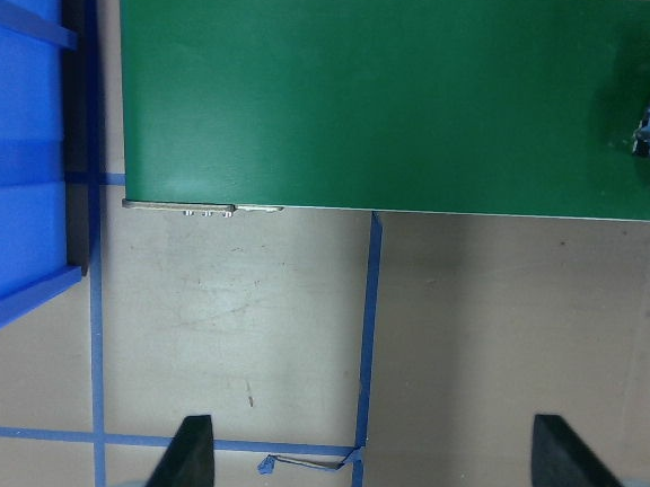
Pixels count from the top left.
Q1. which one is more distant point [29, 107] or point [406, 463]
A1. point [406, 463]

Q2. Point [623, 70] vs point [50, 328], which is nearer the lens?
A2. point [623, 70]

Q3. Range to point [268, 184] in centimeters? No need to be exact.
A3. 37

